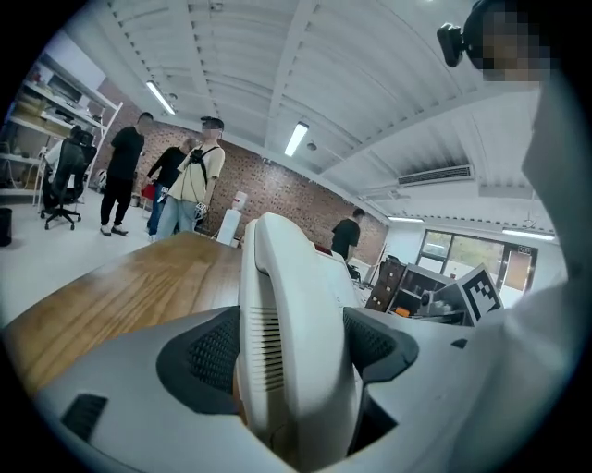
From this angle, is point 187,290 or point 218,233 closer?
point 187,290

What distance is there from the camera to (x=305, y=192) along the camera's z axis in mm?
3654

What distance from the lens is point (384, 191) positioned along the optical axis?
2736mm

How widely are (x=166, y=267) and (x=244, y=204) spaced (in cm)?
336.4

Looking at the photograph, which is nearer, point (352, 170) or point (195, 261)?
point (195, 261)

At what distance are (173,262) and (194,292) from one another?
14.3 cm

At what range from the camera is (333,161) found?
115.24 inches

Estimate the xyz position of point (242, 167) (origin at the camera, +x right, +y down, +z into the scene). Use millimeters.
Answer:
(-1324, -1742, 3275)

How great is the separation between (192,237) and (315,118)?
243.7 centimetres

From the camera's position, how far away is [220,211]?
332.6 cm

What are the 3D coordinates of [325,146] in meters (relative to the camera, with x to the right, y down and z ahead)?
(0.624, -1.796, 2.508)

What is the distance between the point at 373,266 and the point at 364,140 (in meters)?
3.72

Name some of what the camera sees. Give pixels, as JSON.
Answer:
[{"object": "handset", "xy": [296, 342]}]

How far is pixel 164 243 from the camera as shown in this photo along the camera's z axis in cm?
39.0

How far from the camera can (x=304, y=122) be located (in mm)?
2025

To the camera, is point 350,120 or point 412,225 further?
point 412,225

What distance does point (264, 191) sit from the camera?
3452 mm

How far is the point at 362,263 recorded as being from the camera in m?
3.92
